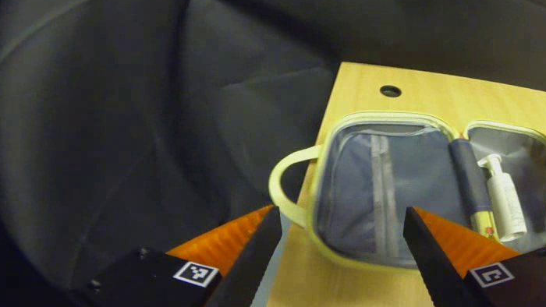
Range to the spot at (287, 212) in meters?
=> 0.320 m
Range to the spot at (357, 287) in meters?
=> 0.268 m
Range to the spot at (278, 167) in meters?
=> 0.374 m
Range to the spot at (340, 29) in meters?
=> 0.566 m
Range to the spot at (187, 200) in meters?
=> 0.789 m
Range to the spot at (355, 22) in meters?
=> 0.530 m
